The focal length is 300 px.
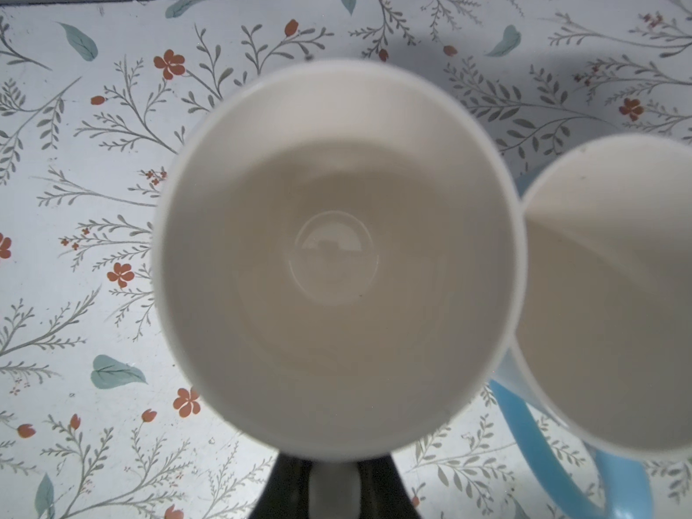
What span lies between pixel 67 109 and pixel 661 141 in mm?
283

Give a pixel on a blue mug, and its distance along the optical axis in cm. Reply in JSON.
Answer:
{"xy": [641, 289], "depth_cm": 11.3}

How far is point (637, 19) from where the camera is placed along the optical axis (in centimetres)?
20.2

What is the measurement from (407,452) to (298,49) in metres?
0.243

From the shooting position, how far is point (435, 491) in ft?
0.589

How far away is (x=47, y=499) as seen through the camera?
0.165m

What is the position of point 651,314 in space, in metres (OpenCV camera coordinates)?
(0.108, 0.018, 0.109)

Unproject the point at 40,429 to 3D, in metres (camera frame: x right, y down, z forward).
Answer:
(-0.178, 0.093, 0.167)

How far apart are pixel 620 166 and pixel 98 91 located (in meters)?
0.263

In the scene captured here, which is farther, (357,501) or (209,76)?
(209,76)

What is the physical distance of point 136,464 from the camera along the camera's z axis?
16.9cm

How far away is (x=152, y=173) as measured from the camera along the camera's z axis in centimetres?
17.7

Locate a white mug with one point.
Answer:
(335, 251)

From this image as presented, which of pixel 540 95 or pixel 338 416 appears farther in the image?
pixel 540 95

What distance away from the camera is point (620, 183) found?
0.327 feet

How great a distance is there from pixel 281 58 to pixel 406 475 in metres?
0.253

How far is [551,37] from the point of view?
19.7 cm

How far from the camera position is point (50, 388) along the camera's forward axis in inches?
6.61

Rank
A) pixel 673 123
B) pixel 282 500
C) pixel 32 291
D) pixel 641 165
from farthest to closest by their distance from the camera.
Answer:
pixel 673 123, pixel 32 291, pixel 641 165, pixel 282 500
